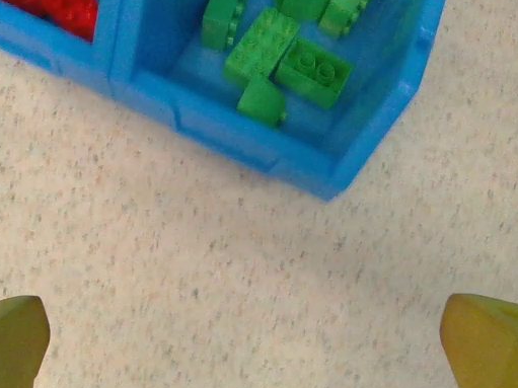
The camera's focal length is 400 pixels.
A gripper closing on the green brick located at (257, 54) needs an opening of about 3.1 centimetres.
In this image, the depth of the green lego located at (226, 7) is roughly 28.4 centimetres.
